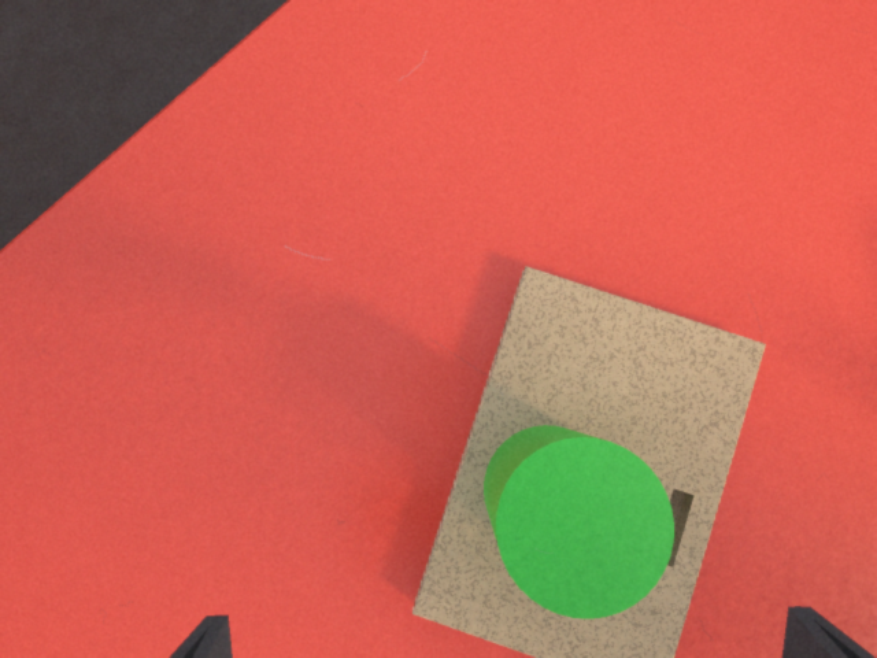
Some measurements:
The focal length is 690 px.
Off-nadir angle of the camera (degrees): 6°
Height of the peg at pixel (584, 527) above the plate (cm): 5.5cm
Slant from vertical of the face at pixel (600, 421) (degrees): 90°
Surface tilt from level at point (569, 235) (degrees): 0°
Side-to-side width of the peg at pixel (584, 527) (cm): 3.6cm
